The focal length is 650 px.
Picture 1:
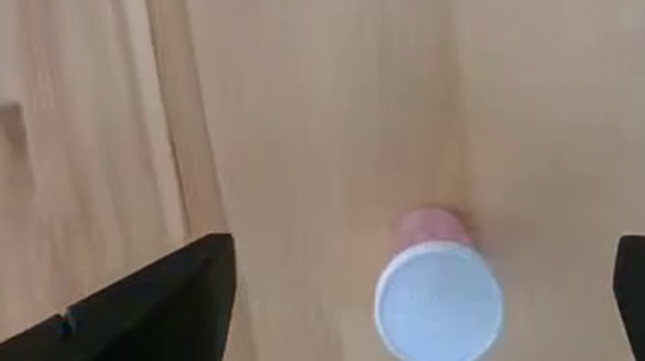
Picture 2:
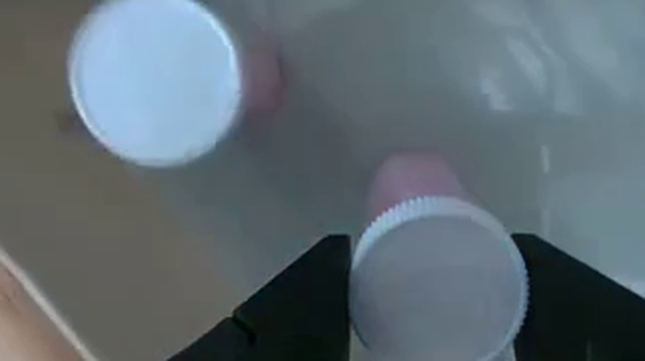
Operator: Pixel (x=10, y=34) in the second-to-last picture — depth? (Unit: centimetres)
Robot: 19.7
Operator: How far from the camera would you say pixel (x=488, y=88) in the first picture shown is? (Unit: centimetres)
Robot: 18.1
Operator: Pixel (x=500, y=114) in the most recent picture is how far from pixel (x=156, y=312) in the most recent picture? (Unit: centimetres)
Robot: 9.8
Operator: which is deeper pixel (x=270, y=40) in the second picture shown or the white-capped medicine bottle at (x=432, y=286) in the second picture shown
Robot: pixel (x=270, y=40) in the second picture shown
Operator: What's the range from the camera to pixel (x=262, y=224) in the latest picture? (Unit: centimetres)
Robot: 16.2
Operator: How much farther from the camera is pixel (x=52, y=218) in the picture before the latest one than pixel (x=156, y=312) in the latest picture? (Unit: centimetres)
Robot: 3.5
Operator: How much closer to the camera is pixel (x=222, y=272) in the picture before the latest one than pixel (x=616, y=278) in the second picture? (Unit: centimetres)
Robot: 5.0
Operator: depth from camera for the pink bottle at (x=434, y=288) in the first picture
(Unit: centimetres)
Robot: 13.1
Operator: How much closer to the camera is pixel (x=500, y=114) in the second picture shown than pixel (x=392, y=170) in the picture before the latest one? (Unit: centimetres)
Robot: 3.8
